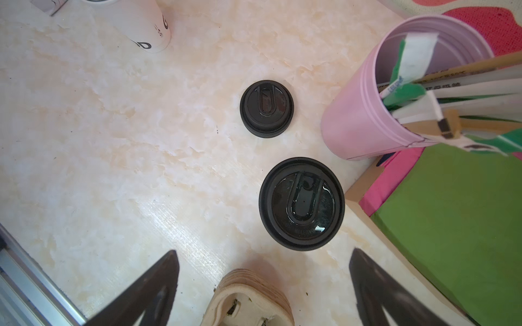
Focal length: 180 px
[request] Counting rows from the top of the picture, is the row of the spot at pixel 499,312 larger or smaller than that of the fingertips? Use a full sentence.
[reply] The row number is larger for the spot at pixel 499,312.
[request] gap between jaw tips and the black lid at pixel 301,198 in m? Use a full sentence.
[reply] Right now, the black lid at pixel 301,198 is 0.093 m from the gripper tips.
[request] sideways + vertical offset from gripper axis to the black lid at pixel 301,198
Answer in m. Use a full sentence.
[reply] To line the gripper up with the black lid at pixel 301,198 in its own frame, it should move 0.038 m to the right and 0.026 m down.
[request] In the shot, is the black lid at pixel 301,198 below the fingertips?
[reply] No.
